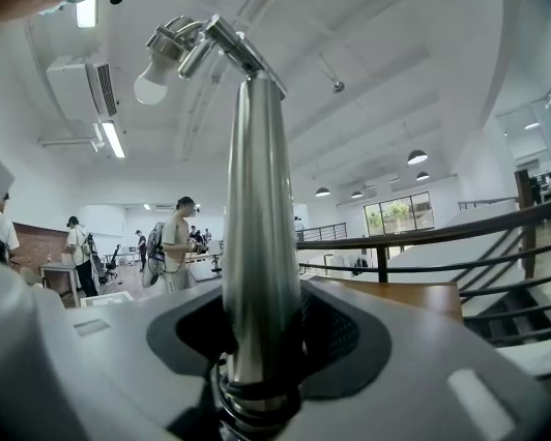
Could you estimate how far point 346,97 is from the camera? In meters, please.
2.44

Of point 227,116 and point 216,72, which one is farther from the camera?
point 227,116

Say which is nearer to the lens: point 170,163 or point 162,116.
point 162,116

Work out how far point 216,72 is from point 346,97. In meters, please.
2.47

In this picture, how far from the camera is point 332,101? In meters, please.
2.58

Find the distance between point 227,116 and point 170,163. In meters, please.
2.16

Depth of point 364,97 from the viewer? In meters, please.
2.39

